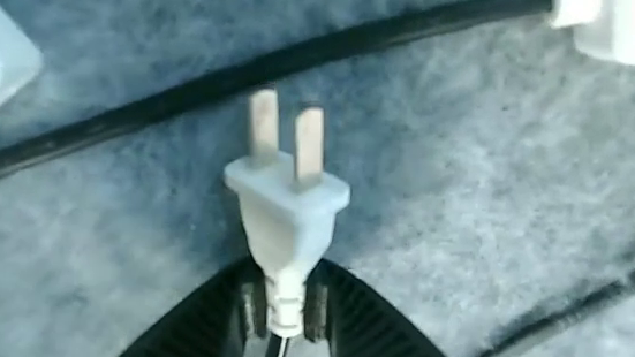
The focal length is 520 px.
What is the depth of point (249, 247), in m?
0.11
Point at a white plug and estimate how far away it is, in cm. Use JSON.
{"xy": [292, 200], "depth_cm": 9.5}
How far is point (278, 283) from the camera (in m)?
0.11
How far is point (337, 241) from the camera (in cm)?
12.3
